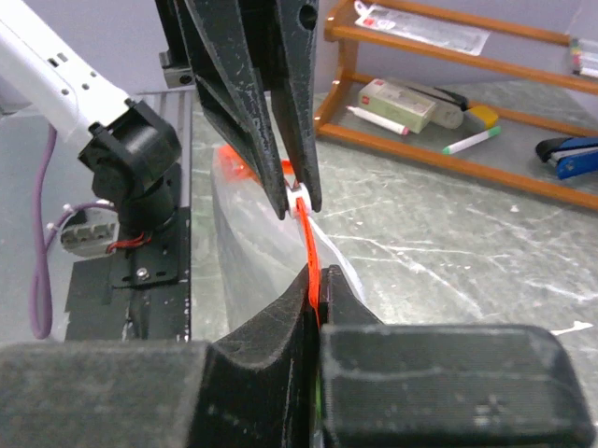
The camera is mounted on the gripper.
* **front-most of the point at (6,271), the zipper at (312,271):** The zipper at (312,271)
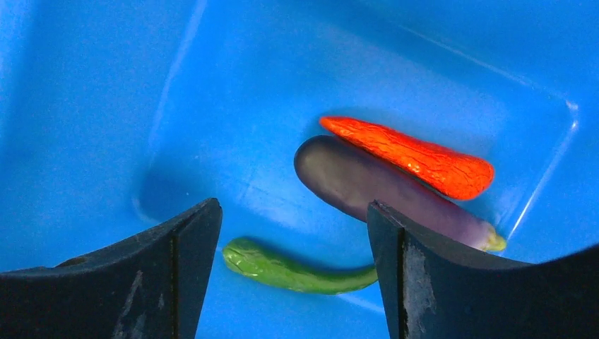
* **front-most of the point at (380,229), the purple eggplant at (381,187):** The point at (380,229)
